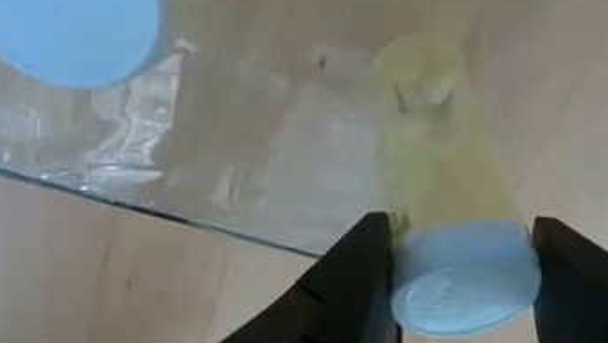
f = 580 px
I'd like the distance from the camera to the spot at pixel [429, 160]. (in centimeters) 11.3 centimeters
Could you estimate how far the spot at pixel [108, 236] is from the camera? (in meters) 0.248 meters
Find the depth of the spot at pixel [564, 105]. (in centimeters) 19.3 centimeters
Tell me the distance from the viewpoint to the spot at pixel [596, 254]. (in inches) 3.1 inches
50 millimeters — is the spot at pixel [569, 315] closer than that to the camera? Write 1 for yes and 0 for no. 0
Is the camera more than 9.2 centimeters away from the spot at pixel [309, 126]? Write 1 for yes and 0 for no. 1
